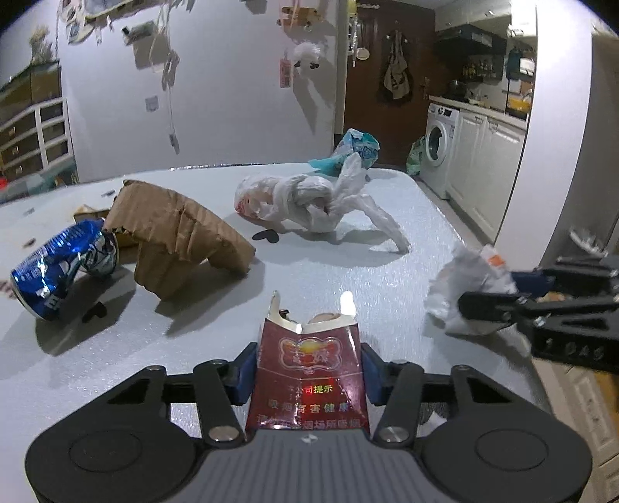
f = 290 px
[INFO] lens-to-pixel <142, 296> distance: 8.4 inches.
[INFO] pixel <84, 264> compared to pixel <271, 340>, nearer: Pixel <271, 340>.
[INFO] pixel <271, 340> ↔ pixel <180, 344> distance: 3.3 inches.
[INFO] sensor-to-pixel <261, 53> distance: 28.5 inches.
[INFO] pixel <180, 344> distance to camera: 7.0 inches.
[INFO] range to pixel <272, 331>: 5.4 inches.
